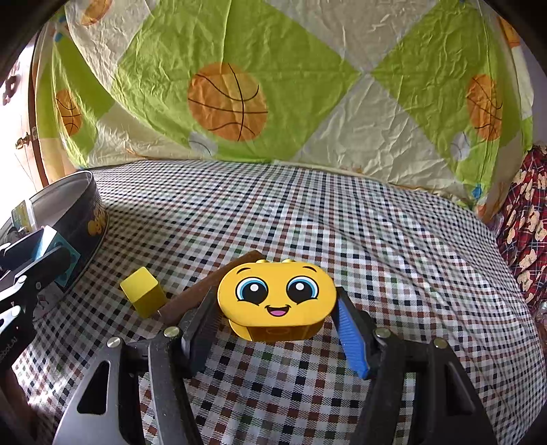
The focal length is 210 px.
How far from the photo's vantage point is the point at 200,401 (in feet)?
0.323

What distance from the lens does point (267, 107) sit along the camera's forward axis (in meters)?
0.318

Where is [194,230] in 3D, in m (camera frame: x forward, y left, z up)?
(0.235, 0.096, 0.006)

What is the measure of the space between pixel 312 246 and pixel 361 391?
0.154 metres

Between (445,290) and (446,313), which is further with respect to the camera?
(445,290)

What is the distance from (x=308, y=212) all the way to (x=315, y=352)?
0.184m

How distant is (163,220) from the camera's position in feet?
0.810

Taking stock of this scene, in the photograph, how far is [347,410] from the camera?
98mm

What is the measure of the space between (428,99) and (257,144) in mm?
352

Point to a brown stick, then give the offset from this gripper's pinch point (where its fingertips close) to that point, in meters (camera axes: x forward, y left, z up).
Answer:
(191,297), offset (0.011, 0.062, -0.009)

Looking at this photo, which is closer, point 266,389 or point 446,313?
point 266,389

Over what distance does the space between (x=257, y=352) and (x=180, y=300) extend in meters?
0.067

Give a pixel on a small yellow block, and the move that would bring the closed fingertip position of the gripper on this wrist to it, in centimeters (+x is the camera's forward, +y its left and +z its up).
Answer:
(143,295), offset (0.4, 10.2, -0.9)

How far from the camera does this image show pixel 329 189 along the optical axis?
0.335 metres

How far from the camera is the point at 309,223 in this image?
25.4cm

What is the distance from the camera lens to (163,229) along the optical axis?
23.3 cm

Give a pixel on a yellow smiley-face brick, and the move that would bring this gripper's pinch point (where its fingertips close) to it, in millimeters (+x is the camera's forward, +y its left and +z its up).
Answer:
[277, 295], offset (-27, 1, 7)

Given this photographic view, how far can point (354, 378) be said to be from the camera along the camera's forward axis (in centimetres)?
11.7

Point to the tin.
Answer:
(81, 212)

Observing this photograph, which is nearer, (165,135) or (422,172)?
(422,172)

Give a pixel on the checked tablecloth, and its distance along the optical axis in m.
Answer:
(376,257), 0.216 m

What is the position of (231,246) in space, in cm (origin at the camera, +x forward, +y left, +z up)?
(21.9, 4.7, -1.1)
